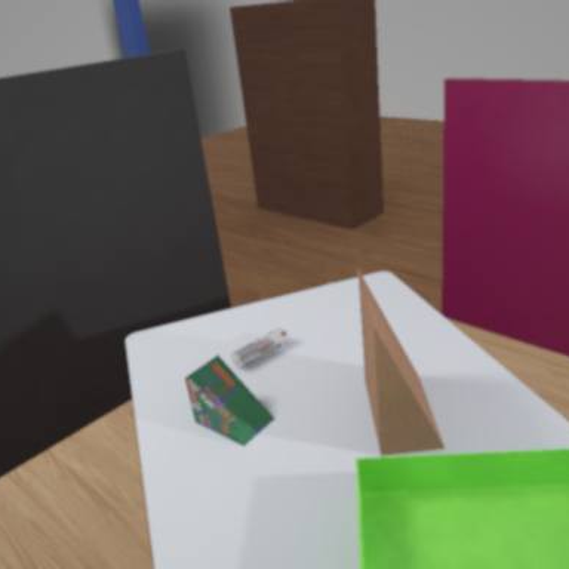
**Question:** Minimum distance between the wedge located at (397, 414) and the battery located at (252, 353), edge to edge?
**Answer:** Roughly 11.7 cm.

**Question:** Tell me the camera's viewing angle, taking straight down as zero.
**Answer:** Roughly 64°.

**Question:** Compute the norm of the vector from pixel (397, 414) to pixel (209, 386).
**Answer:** Roughly 18.6 cm.

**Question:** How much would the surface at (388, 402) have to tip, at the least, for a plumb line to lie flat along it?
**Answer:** Roughly 0°.

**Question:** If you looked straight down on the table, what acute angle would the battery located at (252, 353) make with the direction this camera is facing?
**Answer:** Roughly 53°.

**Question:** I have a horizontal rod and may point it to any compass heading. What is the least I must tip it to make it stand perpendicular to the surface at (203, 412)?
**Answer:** Roughly 1°.

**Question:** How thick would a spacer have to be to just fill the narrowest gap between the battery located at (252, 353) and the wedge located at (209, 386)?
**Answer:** Roughly 4.6 cm.

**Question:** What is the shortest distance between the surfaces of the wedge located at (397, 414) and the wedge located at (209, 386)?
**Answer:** Roughly 9.4 cm.

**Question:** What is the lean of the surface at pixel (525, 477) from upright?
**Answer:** Roughly 1°.

